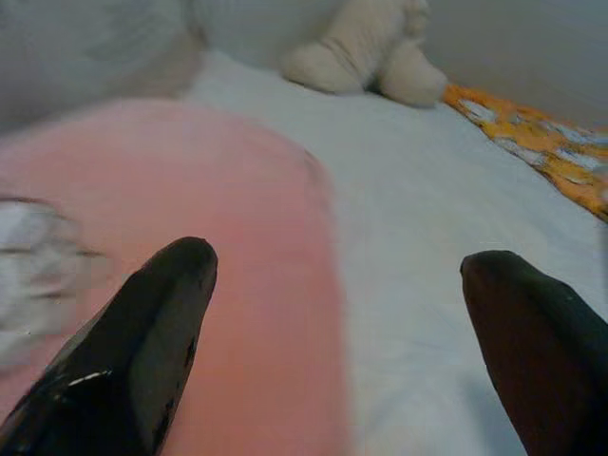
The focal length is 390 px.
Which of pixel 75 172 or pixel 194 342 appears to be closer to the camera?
pixel 194 342

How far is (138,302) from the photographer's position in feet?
0.22

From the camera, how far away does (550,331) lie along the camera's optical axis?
0.07 meters

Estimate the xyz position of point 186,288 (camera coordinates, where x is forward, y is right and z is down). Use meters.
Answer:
(0.080, -0.024, 0.012)

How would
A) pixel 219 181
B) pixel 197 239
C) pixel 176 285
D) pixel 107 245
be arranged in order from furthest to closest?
pixel 219 181 > pixel 107 245 > pixel 197 239 > pixel 176 285

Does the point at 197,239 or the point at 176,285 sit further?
the point at 197,239

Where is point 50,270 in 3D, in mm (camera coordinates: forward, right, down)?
(162, -105, 17)

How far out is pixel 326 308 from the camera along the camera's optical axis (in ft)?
0.77

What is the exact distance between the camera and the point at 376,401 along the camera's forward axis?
0.925 ft

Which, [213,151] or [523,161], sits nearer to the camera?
[213,151]

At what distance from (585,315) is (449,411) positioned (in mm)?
260

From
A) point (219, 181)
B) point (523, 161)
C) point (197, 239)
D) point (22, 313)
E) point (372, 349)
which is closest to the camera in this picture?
point (197, 239)

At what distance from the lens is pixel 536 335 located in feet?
0.23

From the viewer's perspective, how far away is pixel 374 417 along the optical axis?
0.27 metres

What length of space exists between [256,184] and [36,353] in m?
0.17

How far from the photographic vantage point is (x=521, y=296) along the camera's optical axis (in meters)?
0.08

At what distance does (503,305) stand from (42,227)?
0.18 m

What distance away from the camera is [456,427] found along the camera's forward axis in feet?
0.92

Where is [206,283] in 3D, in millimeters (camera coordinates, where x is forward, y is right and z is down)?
(96, -24, 13)

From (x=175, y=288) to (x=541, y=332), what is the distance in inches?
2.65

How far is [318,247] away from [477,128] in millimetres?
927

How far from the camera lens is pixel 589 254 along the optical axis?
58.1 centimetres

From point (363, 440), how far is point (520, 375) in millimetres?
211
